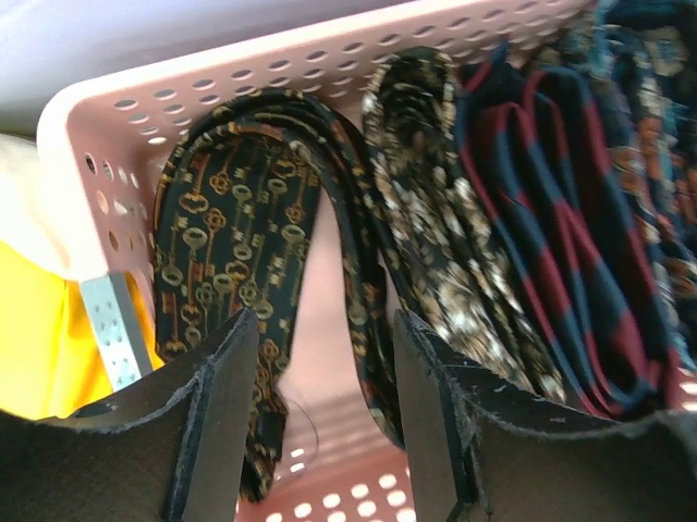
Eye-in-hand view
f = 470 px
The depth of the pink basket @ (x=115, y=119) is 7.1 inches.
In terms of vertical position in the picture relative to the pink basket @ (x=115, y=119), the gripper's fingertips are further down.
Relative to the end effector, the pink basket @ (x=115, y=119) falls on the left.
